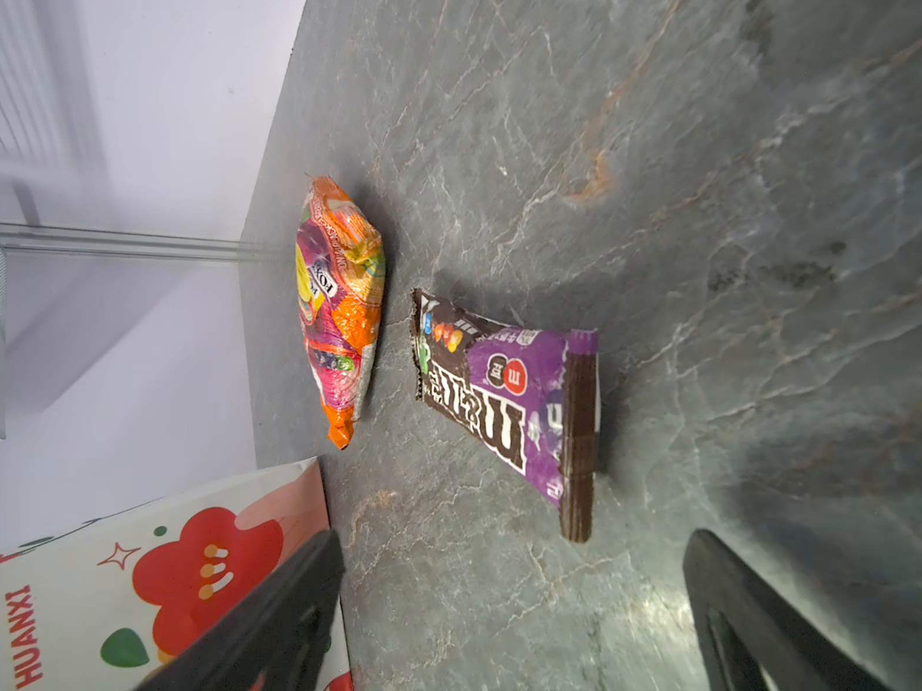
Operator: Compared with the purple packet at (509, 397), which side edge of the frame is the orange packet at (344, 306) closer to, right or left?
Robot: left
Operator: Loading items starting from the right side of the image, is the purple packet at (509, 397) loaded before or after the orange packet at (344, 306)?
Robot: before
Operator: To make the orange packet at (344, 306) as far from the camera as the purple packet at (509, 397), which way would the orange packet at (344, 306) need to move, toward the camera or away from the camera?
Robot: toward the camera
